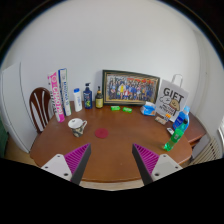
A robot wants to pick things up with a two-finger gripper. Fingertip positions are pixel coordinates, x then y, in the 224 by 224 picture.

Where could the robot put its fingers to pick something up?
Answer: [[174, 129], [182, 139]]

